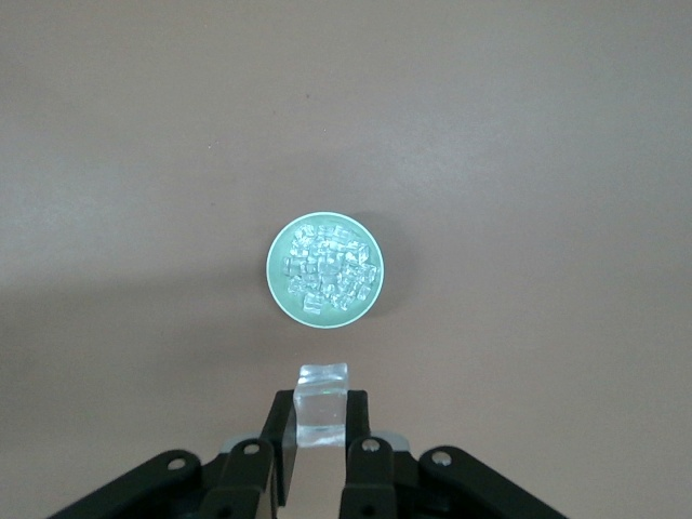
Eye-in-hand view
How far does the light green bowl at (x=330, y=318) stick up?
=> 1.7in
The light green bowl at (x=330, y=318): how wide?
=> 5.3in
